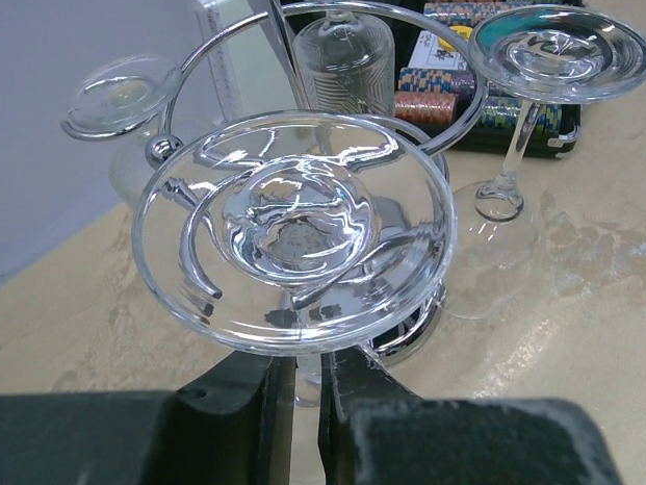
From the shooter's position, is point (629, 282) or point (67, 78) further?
point (67, 78)

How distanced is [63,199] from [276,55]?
0.32 meters

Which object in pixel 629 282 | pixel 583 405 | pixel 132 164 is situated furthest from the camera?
pixel 629 282

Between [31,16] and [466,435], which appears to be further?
[31,16]

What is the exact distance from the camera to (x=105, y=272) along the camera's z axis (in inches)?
17.75

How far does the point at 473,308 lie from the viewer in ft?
1.14

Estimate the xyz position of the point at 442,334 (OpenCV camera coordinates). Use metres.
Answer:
(0.102, 0.078, 0.342)

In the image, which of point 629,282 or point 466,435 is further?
point 629,282

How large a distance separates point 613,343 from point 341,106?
279 mm

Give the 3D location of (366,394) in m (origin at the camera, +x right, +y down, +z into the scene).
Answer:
(0.008, 0.027, 0.072)

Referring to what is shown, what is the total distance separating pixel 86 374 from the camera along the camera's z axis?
38.4 centimetres

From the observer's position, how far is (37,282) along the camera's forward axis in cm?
46.1

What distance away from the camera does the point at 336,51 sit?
25.7 cm

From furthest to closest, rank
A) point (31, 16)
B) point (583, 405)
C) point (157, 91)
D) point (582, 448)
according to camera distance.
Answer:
point (31, 16)
point (583, 405)
point (157, 91)
point (582, 448)

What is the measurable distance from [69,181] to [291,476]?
1.379 ft

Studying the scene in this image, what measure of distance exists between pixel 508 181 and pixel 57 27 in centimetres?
44.8

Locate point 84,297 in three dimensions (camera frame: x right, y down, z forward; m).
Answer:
(-0.256, 0.059, 0.437)

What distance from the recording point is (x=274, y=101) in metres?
0.39

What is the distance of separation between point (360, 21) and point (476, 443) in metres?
0.28

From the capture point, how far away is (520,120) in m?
0.20

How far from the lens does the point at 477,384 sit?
314 millimetres

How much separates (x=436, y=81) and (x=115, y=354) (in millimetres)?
443

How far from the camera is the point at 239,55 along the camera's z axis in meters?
0.35
